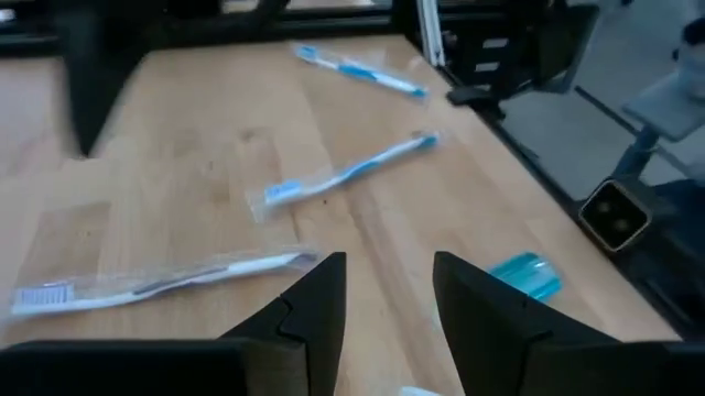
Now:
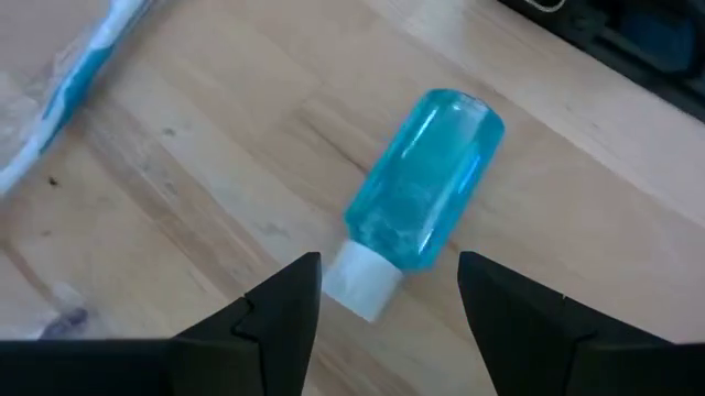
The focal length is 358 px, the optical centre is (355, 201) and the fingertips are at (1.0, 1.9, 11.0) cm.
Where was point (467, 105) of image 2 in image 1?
[545, 266]
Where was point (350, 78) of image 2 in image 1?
[484, 231]
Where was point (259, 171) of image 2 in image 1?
[420, 246]
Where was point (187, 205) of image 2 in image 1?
[380, 242]
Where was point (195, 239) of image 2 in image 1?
[376, 257]
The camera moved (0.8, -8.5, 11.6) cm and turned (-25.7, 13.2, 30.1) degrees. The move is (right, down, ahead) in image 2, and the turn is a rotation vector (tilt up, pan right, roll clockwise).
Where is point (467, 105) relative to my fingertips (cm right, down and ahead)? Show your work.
In image 1: (545, 266)
Lens distortion: small
Corrected for the turn = (545, 266) rotated by (25.7, -13.2, -30.1) degrees = (426, 27)
Parallax in y = 27 - 105 = -78 px
Pixels from centre = 27 - 201 = -174 px
Depth = (focal length * move down - pixels from centre * move ahead) / parallax = (358 * (-8.5) - (-174) * 11.6) / (-78) = (-3043 - (-2018.4)) / (-78) = -1024.6 / (-78) = 13.1 cm
Right of the camera = (x - centre x) * depth / focal length = (467 - 355) * 13.1 / 358 = 4.1 cm
Down from the camera = (y - centre y) * depth / focal length = (105 - 201) * 13.1 / 358 = -3.5 cm
From the fingertips = (right, down, depth) - fingertips = (4.1, -3.5, 13.1) - (1.0, 1.9, 11.0) = (3.1, -5.4, 2.1) cm
If I closed now, would that point be between the fingertips? no
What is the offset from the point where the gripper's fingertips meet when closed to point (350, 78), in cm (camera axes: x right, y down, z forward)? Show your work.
In image 1: (484, 231)
Lens distortion: small
Corrected for the turn = (484, 231) rotated by (25.7, -13.2, -30.1) degrees = (361, 21)
Parallax in y = 21 - 78 = -57 px
Pixels from centre = 21 - 201 = -180 px
Depth = (focal length * move down - pixels from centre * move ahead) / parallax = (358 * (-8.5) - (-180) * 11.6) / (-57) = (-3043 - (-2088)) / (-57) = -955 / (-57) = 16.8 cm
Right of the camera = (x - centre x) * depth / focal length = (350 - 355) * 16.8 / 358 = -0.2 cm
Down from the camera = (y - centre y) * depth / focal length = (78 - 201) * 16.8 / 358 = -5.8 cm
From the fingertips = (right, down, depth) - fingertips = (-0.2, -5.8, 16.8) - (1.0, 1.9, 11.0) = (-1.2, -7.7, 5.8) cm
If I closed now, would that point be between the fingertips? no
